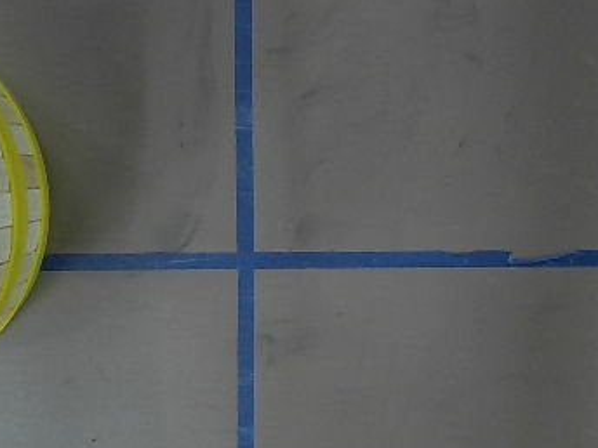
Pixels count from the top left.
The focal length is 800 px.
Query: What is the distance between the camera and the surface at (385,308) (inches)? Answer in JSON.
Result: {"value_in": 18.8}
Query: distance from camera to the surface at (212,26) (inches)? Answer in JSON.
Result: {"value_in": 18.0}
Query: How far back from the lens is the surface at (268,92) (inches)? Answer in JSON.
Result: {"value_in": 18.2}
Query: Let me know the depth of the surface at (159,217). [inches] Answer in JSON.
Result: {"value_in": 18.3}
